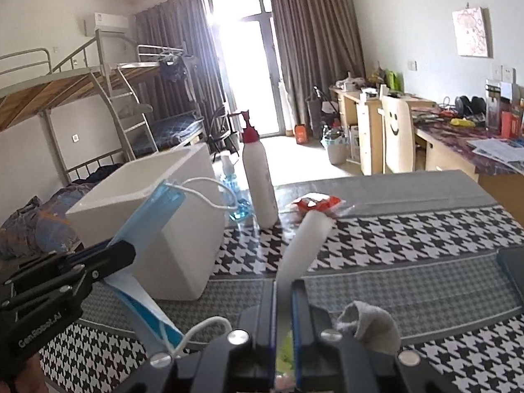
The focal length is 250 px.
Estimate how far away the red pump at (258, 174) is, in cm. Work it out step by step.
Actual span ≈ 19.6 cm
Opposite edges: (244, 111), (270, 228)
Span in pixels = √((270 − 244)² + (228 − 111)²) = 120 px
Depth = focal length × actual span / span in pixels = 250 × 19.6 / 120 = 40.8 cm
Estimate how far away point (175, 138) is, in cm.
283.6
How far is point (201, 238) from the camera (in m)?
0.339
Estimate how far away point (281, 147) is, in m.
3.358
